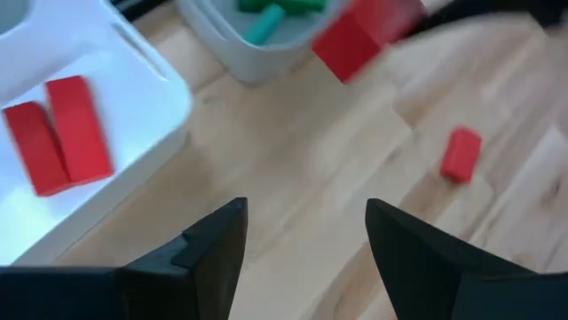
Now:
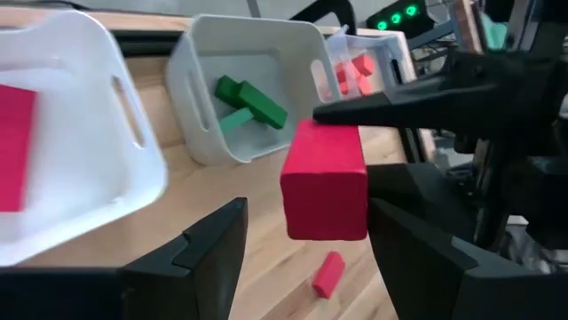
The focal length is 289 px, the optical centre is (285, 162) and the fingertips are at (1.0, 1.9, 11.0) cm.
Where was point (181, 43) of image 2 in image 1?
out of view
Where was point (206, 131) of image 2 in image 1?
[225, 40]
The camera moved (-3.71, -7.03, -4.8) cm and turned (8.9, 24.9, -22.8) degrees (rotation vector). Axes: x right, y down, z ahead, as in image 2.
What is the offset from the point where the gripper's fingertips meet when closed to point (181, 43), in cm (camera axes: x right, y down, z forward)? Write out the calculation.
In image 1: out of view, so can't triangulate
Depth ≈ 25.9 cm
Right of the camera ≈ -9.5 cm
Down from the camera ≈ -10.8 cm
From the fingertips = (right, down, depth) - fingertips = (-9.5, -10.8, 25.9) - (1.0, 1.9, 11.0) = (-10.5, -12.7, 14.9) cm
Between the fingers? no
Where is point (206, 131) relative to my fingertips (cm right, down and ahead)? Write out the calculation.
In image 1: (225, 40)
Lens distortion: small
With the camera's turn undone = (225, 40) rotated by (-8.9, -24.9, 22.8) degrees = (138, 33)
Parallax in y = 33 - 131 = -98 px
Pixels from centre = 33 - 162 = -129 px
Depth = (focal length · move down - pixels from centre · move ahead) / parallax = (289 · (-7.03) - (-129) · (-4.8)) / (-98) = (-2031.67 - 619.2) / (-98) = -2650.87 / (-98) = 27.0 cm
Right of the camera ≈ -7.5 cm
Down from the camera ≈ -3.0 cm
From the fingertips = (right, down, depth) - fingertips = (-7.5, -3.0, 27.0) - (1.0, 1.9, 11.0) = (-8.5, -4.9, 16.0) cm
Between the fingers? no
